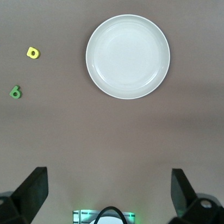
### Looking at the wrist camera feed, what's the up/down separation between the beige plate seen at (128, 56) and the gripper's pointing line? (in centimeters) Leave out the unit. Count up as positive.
11.5

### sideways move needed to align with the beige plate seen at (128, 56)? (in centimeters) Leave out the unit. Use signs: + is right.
2.1

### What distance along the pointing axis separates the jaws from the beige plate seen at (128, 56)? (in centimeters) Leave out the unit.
36.6

